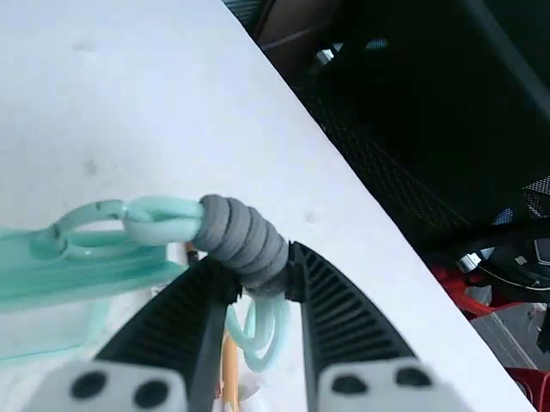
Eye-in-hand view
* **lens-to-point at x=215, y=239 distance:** 11.0 centimeters
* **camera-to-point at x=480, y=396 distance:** 45.0 centimeters
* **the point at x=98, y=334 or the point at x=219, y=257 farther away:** The point at x=98, y=334
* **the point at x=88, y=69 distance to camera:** 38.6 centimeters
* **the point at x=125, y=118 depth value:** 38.1 centimeters
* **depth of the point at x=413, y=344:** 43.6 centimeters
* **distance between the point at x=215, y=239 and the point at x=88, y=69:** 35.8 centimeters
